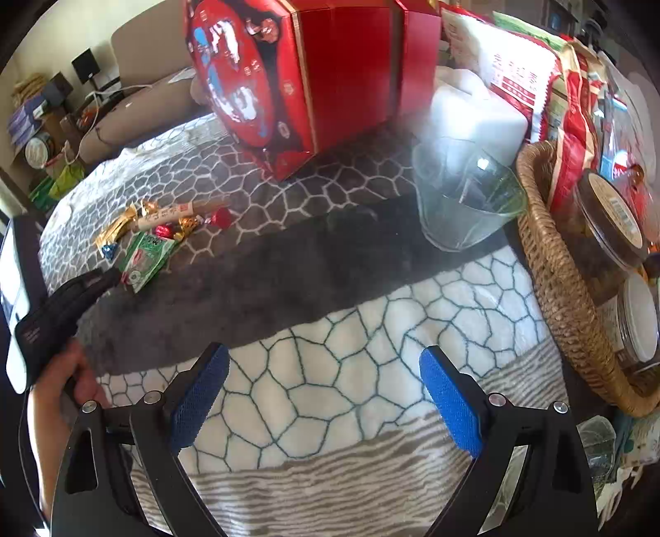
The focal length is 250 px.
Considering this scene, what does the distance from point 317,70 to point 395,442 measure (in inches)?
9.65

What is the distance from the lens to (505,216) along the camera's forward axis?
0.437ft

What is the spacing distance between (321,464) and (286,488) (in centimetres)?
3.2

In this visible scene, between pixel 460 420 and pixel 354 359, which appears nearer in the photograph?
pixel 460 420

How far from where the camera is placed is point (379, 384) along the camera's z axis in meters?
0.16

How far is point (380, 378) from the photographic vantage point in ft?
0.54

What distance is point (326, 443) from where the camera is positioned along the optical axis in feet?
0.48

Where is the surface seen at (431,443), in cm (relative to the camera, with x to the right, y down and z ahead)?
(7.4, 11.7, 13.5)

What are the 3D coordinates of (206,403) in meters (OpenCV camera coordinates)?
(-0.047, 0.052, 0.084)

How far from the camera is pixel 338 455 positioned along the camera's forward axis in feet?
0.46

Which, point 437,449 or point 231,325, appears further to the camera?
point 231,325

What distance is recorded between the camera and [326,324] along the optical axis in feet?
0.61

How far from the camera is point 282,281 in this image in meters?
0.21

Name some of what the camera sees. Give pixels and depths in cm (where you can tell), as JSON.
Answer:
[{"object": "wicker basket", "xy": [565, 289]}, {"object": "clear glass bowl", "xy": [466, 198]}, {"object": "packet", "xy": [147, 257], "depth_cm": 22.4}, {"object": "white container", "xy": [474, 108], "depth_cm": 17.8}]

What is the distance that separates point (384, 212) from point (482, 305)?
0.409ft

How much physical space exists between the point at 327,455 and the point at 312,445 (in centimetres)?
1.3

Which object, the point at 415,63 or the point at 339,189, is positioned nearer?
the point at 415,63

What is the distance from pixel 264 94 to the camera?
15.5cm
